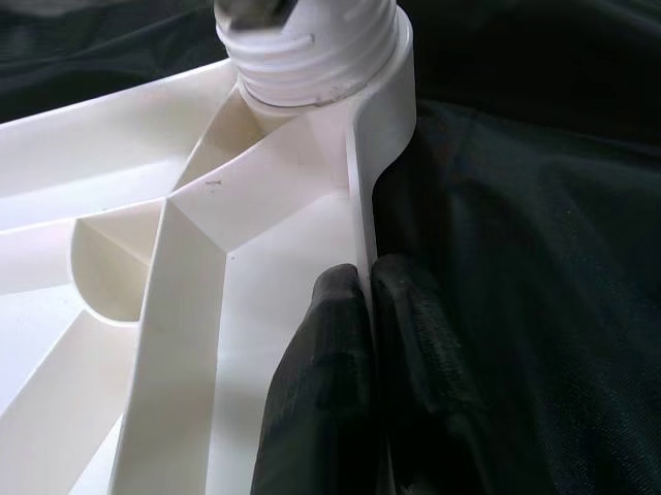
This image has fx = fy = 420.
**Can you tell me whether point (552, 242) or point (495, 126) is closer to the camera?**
point (552, 242)

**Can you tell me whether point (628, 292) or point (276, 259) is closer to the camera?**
point (628, 292)

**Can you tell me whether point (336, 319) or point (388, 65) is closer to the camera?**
point (336, 319)

